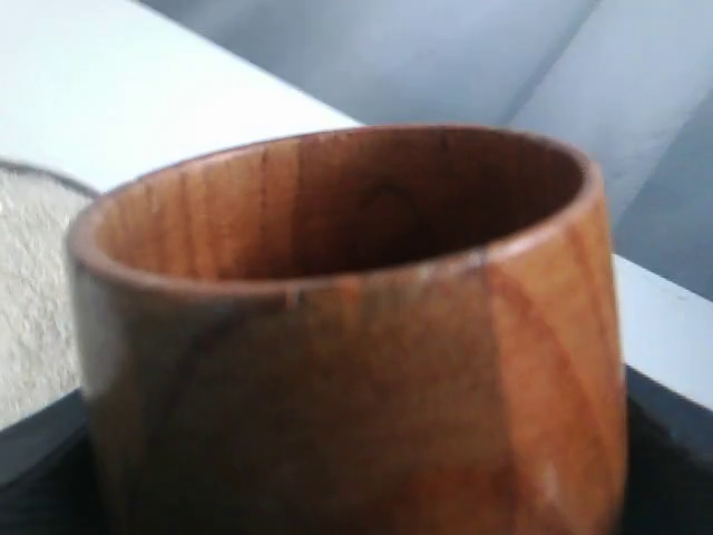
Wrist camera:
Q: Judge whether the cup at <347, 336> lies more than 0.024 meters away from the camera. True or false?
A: true
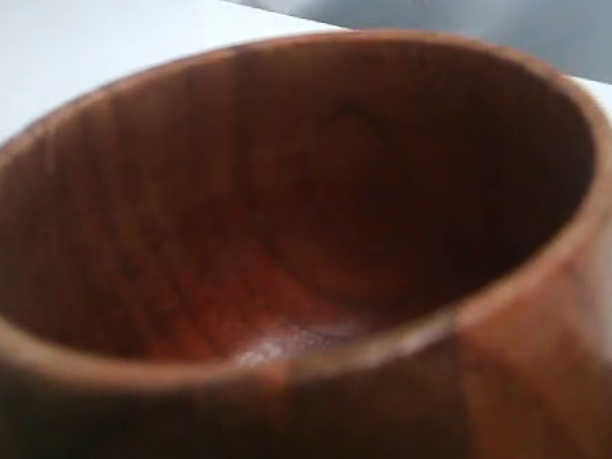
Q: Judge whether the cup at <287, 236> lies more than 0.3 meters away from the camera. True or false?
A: false
